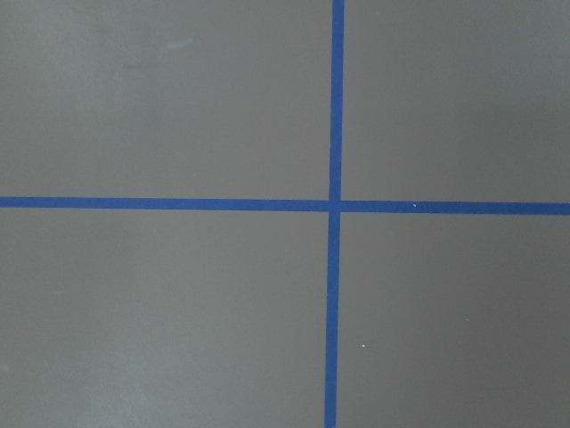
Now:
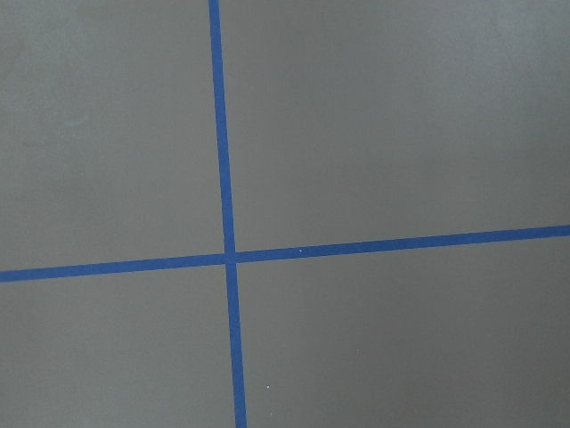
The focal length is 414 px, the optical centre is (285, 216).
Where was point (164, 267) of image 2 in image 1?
[263, 208]
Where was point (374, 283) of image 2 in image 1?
[496, 250]
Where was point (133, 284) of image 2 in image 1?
[229, 224]
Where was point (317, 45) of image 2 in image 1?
out of view
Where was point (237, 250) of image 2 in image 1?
[343, 198]
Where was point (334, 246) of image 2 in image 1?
[454, 204]
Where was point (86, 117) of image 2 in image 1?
[190, 39]
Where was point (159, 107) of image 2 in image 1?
[269, 31]
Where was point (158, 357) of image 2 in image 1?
[251, 301]
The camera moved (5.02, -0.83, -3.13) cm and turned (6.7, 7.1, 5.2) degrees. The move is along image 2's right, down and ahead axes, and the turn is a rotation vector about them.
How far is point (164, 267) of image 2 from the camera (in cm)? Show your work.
Match in image 1: (263, 208)
Lens distortion: small
Corrected for the turn = (263, 208) rotated by (-6.7, -7.1, -5.2) degrees = (212, 261)
Parallax in x = 212 - 164 = 48 px
Pixels from centre = 212 - 285 = -73 px
Depth = (focal length * move right - pixels from centre * move ahead) / parallax = (414 * 5.02 - (-73) * (-3.13)) / 48 = (2078.28 - 228.49) / 48 = 1849.79 / 48 = 38.5 cm
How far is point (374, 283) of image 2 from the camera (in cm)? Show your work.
Match in image 1: (496, 250)
Lens distortion: small
Corrected for the turn = (496, 250) rotated by (-6.7, -7.1, -5.2) degrees = (441, 280)
Parallax in x = 441 - 374 = 67 px
Pixels from centre = 441 - 285 = 156 px
Depth = (focal length * move right - pixels from centre * move ahead) / parallax = (414 * 5.02 - 156 * (-3.13)) / 67 = (2078.28 - (-488.28)) / 67 = 2566.56 / 67 = 38.3 cm
